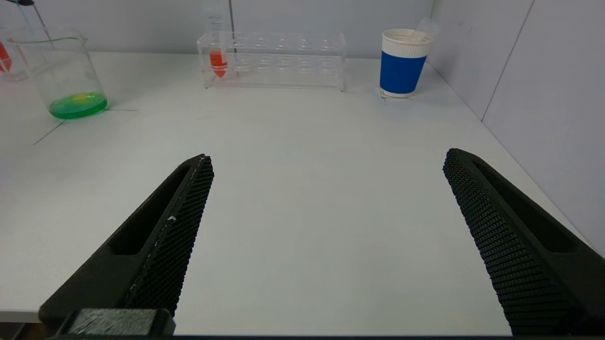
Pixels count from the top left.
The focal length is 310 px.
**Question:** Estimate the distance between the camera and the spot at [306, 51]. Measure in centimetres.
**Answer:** 65.5 cm

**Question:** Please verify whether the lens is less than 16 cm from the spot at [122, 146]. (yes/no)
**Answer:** No

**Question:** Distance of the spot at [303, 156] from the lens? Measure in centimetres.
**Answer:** 37.2 cm

